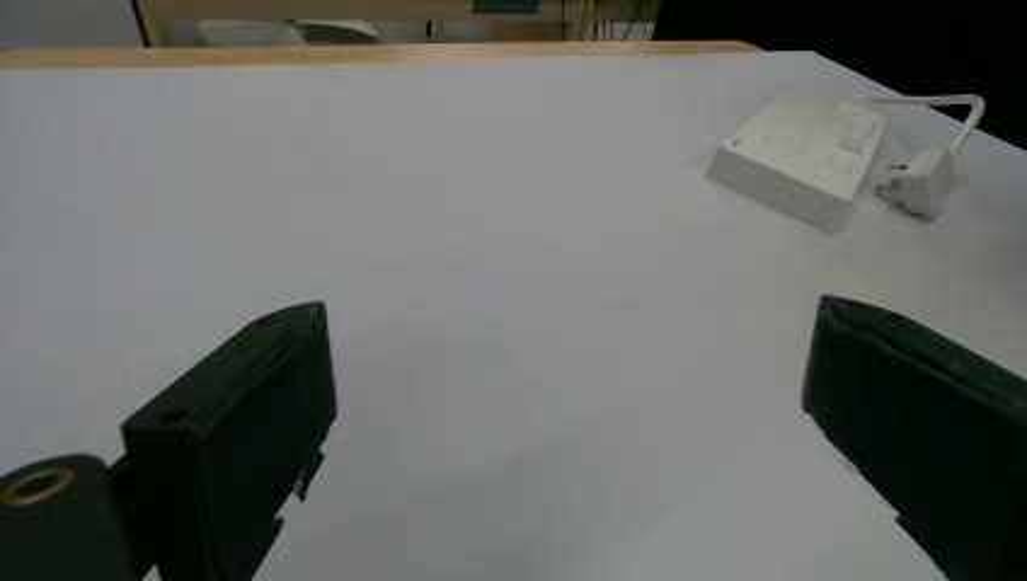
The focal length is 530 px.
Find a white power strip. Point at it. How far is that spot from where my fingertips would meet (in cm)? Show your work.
Where the fingertips would meet: at (558, 325), depth ≈ 11.4 cm
White power strip: at (793, 160), depth ≈ 34.5 cm
Forward = object depth - fingertip depth = 34.5 - 11.4 = 23.1 cm
Right of the fingertips ≈ 17.5 cm
Down from the fingertips ≈ -9.3 cm
Total distance = √(forward² + right² + down²) = √(23.1² + 17.5² + (-9.3)²) = 30.4 cm
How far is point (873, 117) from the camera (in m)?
0.432
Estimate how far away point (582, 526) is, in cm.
16.7
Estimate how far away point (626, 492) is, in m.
0.178
